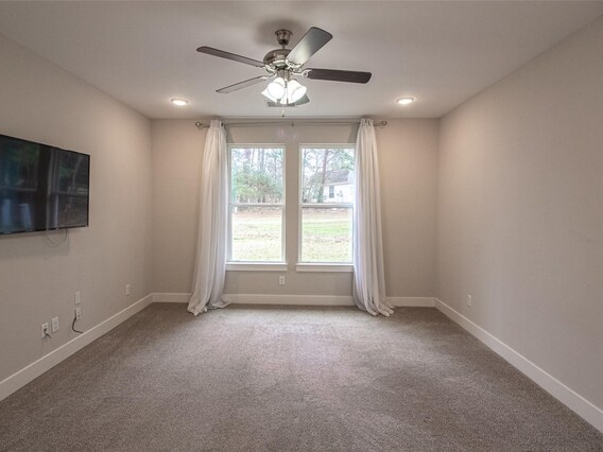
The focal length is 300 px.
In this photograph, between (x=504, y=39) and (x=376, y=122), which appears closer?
(x=504, y=39)

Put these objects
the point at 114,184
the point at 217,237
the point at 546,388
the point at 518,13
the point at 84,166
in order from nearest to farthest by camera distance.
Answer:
the point at 518,13 → the point at 546,388 → the point at 84,166 → the point at 114,184 → the point at 217,237

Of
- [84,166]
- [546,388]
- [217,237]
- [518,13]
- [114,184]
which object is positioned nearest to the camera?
[518,13]

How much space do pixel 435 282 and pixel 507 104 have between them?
2.32 meters

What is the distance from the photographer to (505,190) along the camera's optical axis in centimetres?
273

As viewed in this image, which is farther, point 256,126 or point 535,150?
point 256,126

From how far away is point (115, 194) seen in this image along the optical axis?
333cm

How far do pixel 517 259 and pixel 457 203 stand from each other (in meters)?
1.15

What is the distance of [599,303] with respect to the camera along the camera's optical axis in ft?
6.18

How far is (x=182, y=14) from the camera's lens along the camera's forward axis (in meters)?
1.87

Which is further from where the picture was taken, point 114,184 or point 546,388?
point 114,184

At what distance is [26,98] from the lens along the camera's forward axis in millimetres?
2235

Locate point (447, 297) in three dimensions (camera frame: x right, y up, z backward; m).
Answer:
(1.81, -0.89, -3.82)

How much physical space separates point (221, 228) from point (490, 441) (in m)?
3.34

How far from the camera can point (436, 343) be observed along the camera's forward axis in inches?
120

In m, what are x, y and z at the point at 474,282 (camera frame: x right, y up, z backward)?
(1.81, -0.60, -3.23)

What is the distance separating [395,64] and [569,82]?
1.19 metres

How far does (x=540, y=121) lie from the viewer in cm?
234

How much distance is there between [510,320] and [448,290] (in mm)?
1108

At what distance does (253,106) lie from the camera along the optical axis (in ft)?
11.7

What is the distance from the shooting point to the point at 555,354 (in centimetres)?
220

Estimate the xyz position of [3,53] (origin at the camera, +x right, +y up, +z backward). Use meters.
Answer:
(-2.05, 1.19, -2.06)

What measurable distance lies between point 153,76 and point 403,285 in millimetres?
3764
